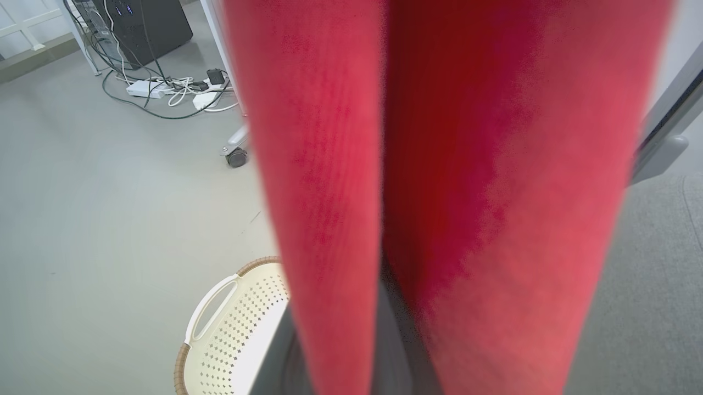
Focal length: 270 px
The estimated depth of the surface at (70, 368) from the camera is 0.481 meters.
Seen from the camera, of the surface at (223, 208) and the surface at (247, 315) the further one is the surface at (223, 208).
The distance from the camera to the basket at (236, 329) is 0.462 meters.
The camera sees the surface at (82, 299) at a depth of 0.578 meters.
